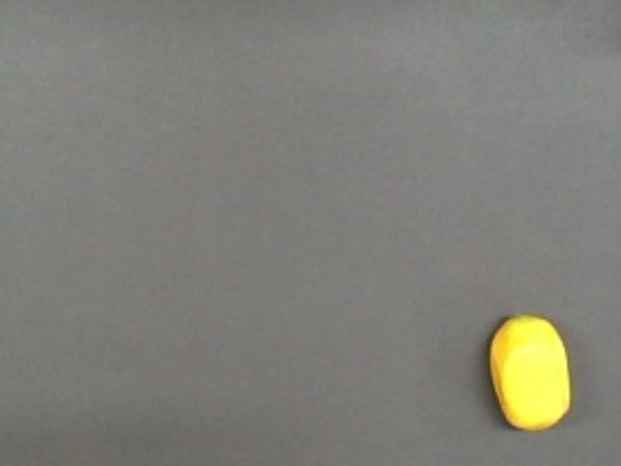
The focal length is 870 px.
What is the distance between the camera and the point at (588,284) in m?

It's about 0.611 m away.

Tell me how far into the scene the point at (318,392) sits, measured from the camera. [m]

0.625 m, roughly.

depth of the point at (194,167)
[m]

Roughly 0.615 m from the viewpoint.

